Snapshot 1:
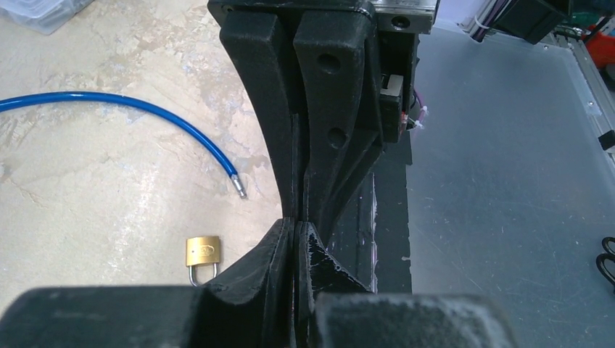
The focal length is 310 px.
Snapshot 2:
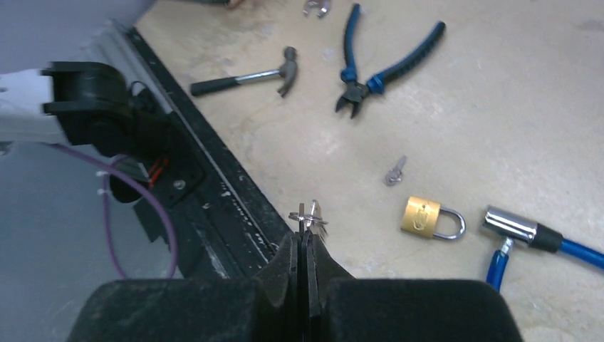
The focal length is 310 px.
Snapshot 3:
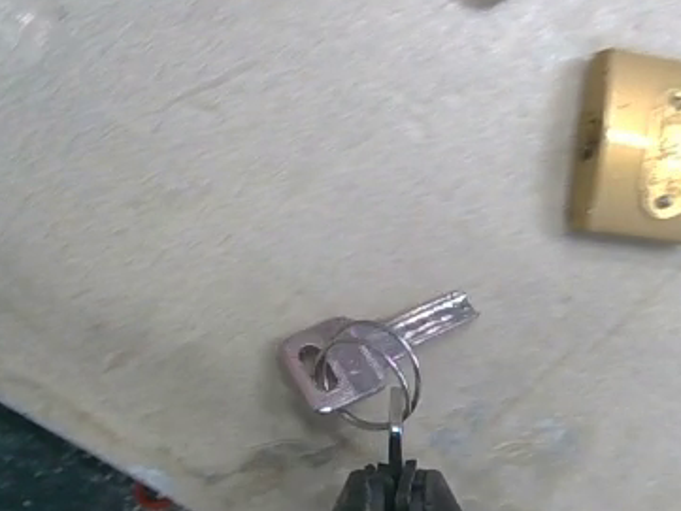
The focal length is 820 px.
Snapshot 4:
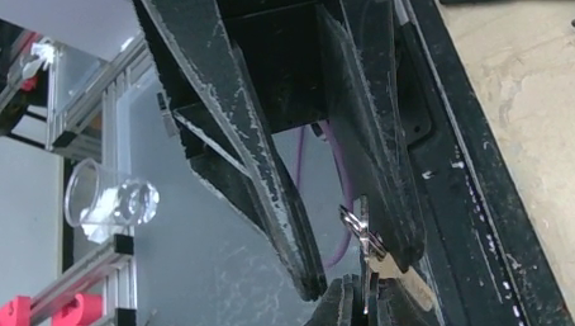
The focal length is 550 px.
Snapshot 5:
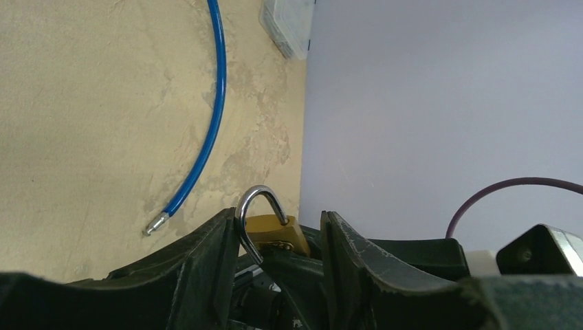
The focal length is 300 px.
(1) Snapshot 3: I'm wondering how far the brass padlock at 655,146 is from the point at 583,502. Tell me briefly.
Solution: Approximately 8.1 centimetres.
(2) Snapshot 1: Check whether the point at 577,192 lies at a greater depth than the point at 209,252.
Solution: yes
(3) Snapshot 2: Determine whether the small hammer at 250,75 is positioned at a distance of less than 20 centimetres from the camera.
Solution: no
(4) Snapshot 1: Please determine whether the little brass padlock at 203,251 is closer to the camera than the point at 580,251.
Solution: yes
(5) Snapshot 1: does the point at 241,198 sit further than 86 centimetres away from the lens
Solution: no
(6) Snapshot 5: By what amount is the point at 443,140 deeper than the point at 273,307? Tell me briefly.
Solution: The point at 443,140 sits 20.4 centimetres further back.
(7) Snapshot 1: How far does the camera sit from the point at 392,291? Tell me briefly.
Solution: Somewhere near 37.4 centimetres.
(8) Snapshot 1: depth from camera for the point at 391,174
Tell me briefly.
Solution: 45.6 centimetres, roughly.
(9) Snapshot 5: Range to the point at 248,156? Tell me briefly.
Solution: I'd say 51.6 centimetres.
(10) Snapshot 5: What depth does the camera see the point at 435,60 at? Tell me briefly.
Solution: Roughly 66.2 centimetres from the viewpoint.
